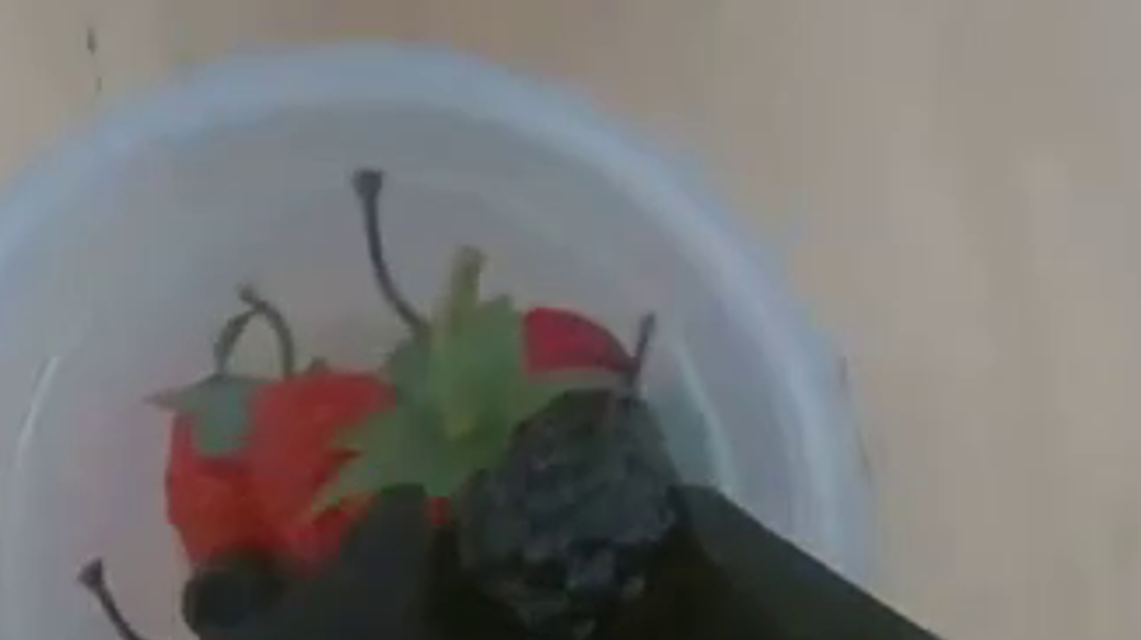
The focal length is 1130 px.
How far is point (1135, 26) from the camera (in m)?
0.207
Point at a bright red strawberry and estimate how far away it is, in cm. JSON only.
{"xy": [306, 407], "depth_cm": 13.6}
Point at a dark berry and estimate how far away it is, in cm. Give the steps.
Pixel: (558, 610)
Endpoints: (453, 538), (662, 554)
Span in pixels = √((662 − 453)² + (554 − 538)²) = 210 px
Real span ≈ 1.6 cm
Depth = focal length × real span ÷ span in pixels = 1130 × 1.6 ÷ 210 = 8.6 cm
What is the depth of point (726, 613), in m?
0.083
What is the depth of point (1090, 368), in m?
0.200
